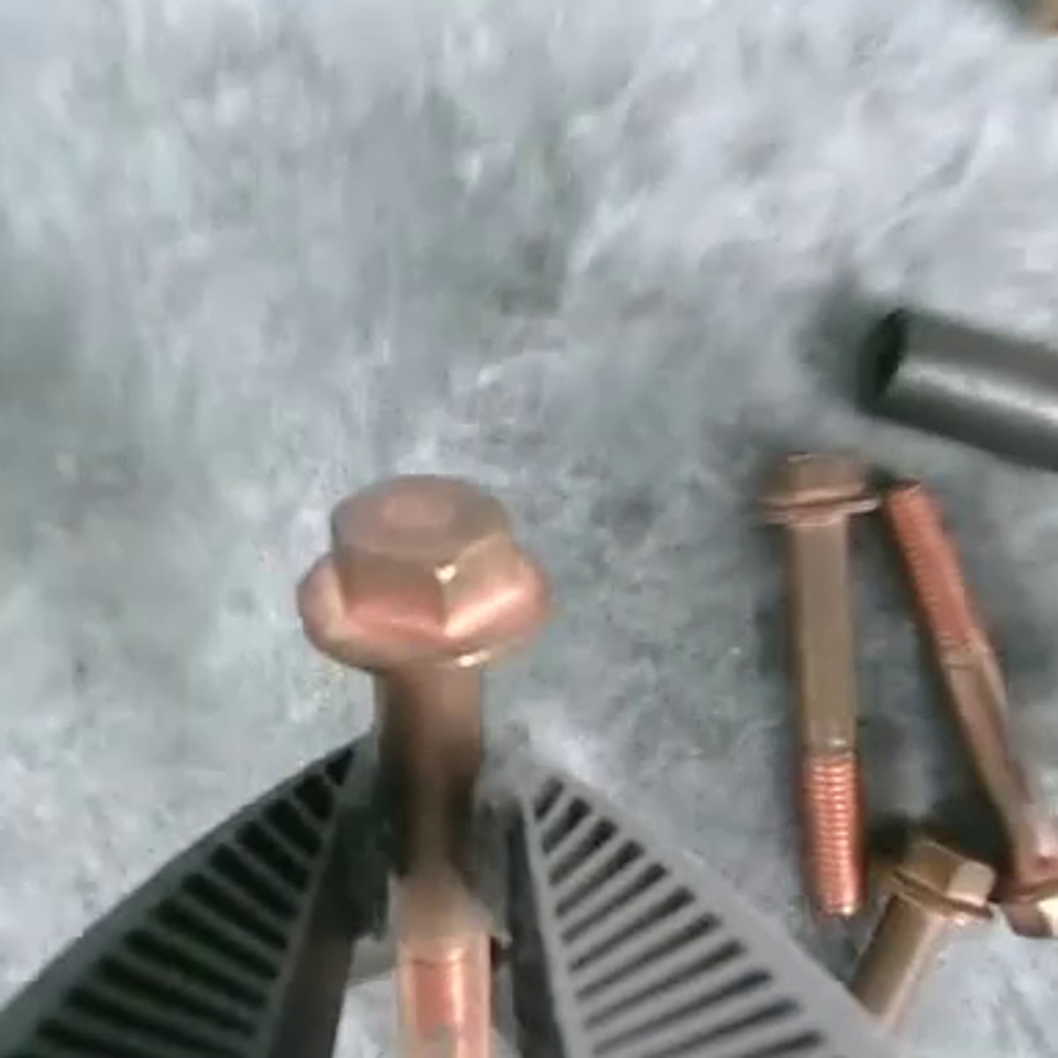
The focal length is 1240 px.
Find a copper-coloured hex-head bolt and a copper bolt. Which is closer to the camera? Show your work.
Copper-coloured hex-head bolt: pixel (819, 489), depth ≈ 19.3 cm
Copper bolt: pixel (428, 585), depth ≈ 10.5 cm
Compare the depths: 10.5 < 19.3
Closer: copper bolt
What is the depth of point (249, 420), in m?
0.198
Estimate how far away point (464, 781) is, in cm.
11.8
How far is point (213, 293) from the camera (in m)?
0.197
